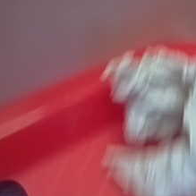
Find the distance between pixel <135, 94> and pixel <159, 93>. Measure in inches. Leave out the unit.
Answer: 0.3
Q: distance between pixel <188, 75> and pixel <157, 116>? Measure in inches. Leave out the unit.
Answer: 0.7
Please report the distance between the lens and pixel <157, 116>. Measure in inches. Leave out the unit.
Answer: 4.0
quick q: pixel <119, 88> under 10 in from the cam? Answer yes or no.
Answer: yes
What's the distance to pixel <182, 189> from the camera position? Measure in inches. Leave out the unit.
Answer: 3.5
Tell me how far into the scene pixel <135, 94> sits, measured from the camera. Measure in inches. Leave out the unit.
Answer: 4.2
